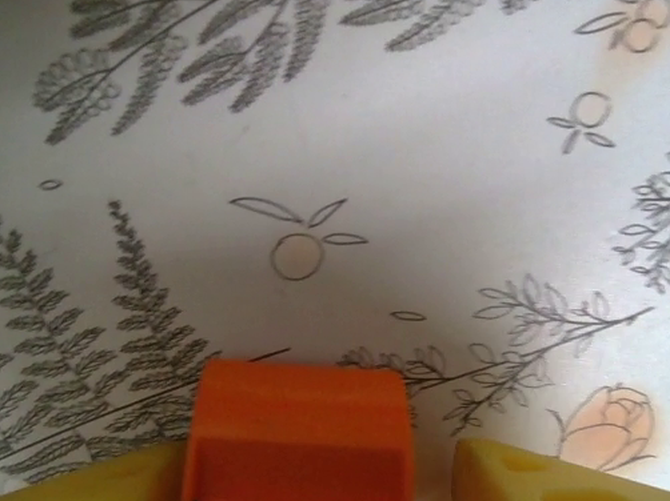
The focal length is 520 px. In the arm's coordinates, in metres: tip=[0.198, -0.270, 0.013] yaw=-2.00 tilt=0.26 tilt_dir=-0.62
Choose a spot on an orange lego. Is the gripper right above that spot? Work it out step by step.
Orange lego: at (299, 480)
Where the gripper would land: (324, 463)
Offset right in the picture ≈ -0.004 m
Offset up in the picture ≈ 0.008 m (measured parallel to the ground, though from here the point appears below the landing spot)
Picture right, in the arm's axes = (cos(yaw), sin(yaw)) = (cos(-2.00), sin(-2.00)) = (-0.416, -0.909)
Picture up, in the arm's axes = (-sin(yaw), cos(yaw)) = (0.909, -0.416)
Move = offset right * picture right + offset up * picture up = -0.004 * (-0.416, -0.909) + 0.008 * (0.909, -0.416) = (0.009, 0.000) m
New position = tip + move = (0.198, -0.270) + (0.009, 0.000) = (0.207, -0.270) m
Length of the move = sqrt(0.009^2 + 0.000^2) = 0.009 m
Lined up (within 0.02 m)? 0.009 < 0.02, so yes
